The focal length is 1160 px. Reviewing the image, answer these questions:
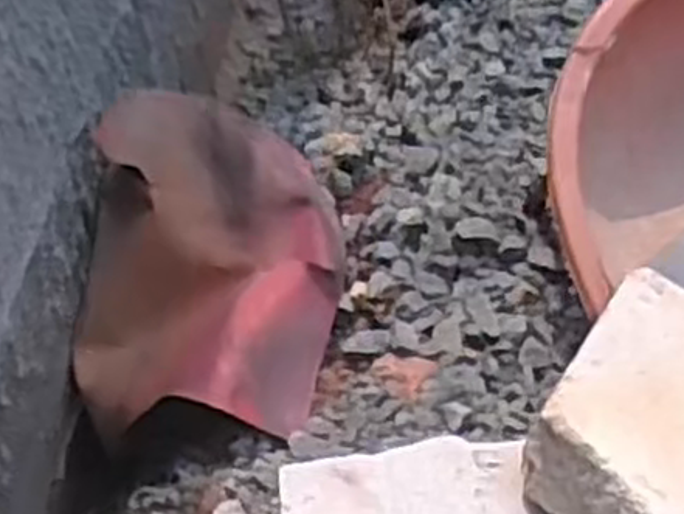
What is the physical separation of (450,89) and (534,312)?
0.289 m

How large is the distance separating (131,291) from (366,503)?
14.24 inches

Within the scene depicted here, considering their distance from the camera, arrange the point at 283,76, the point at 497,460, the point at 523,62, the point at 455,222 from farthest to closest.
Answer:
the point at 283,76 → the point at 523,62 → the point at 455,222 → the point at 497,460

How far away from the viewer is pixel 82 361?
3.197ft

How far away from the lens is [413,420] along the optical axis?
0.845 metres

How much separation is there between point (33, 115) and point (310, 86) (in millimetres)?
485

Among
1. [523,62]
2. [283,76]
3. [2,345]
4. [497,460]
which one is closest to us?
[497,460]

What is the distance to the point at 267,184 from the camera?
96.6cm

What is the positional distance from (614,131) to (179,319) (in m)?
0.391

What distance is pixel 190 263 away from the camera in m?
0.969

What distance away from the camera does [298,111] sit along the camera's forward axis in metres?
1.244

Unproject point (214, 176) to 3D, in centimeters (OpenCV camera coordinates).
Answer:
(-10.5, -6.7, 96.6)

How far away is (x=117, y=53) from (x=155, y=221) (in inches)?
7.58

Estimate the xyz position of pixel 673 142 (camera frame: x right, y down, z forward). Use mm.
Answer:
(271, -94, 933)

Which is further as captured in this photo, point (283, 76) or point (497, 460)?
point (283, 76)

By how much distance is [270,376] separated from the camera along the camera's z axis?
894mm

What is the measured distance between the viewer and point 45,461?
0.949m

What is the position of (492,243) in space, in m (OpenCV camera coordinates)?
(0.124, -0.012, 0.952)

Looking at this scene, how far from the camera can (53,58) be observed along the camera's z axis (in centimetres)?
91.7

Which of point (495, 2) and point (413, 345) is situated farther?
point (495, 2)

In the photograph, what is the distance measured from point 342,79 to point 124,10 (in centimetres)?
28.8

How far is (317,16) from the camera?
1.482 m

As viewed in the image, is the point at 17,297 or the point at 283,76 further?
the point at 283,76
